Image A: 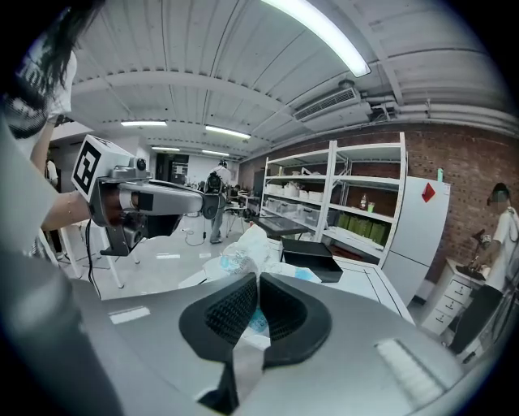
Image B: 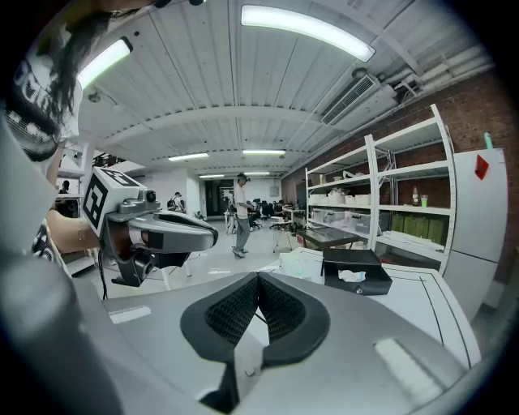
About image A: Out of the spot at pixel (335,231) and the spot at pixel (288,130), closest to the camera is the spot at pixel (335,231).
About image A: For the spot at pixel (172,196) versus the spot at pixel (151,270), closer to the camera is the spot at pixel (172,196).
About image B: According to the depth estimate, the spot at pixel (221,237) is 3.74 meters from the camera.
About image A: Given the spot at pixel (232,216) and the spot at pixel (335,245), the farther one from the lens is the spot at pixel (232,216).
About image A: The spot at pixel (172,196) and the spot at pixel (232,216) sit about 4.49 meters from each other.
